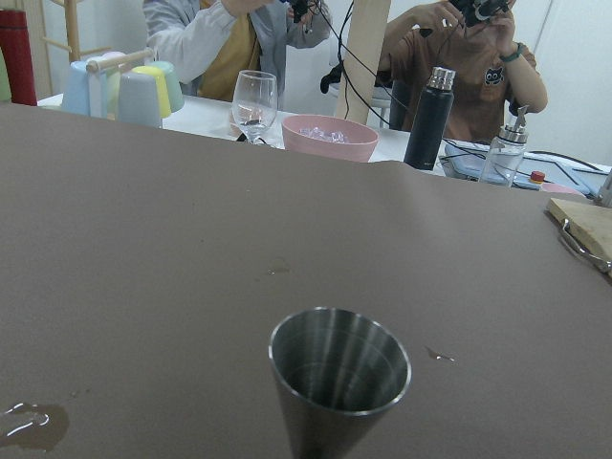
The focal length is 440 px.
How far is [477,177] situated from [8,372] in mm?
946

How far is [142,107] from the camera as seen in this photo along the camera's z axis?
759mm

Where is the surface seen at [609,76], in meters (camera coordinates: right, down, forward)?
(1.628, -0.839, 2.374)

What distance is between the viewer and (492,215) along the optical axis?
0.585 meters

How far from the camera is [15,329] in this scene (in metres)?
0.290

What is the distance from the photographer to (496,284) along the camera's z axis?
431 millimetres

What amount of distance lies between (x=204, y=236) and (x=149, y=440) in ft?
0.729

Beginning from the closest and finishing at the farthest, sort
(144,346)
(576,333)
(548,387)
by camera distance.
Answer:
1. (144,346)
2. (548,387)
3. (576,333)

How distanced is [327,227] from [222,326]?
0.199 m

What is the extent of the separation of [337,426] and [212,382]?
0.521 ft

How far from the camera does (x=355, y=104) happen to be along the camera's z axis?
1.234m

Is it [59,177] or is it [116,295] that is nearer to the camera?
[116,295]

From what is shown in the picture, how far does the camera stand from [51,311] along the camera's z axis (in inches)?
12.20

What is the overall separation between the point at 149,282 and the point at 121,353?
0.080 m

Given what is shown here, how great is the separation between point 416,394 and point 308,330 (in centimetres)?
15.9

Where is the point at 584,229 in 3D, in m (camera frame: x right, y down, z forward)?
(0.338, -0.003, 0.540)

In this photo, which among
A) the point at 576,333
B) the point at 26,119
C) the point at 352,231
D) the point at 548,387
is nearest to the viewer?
the point at 548,387

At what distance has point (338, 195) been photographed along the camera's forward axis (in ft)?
1.866

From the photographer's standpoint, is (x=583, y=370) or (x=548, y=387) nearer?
(x=548, y=387)

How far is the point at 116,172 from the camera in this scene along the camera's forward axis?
20.99 inches

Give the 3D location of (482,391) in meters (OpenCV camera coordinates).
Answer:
(0.120, 0.108, 0.302)

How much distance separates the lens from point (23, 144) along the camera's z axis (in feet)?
1.857

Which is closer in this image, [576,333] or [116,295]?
[116,295]
